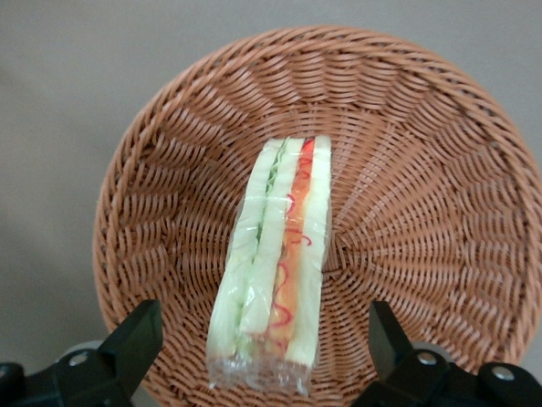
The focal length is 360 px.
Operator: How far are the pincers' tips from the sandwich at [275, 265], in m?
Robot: 0.020 meters
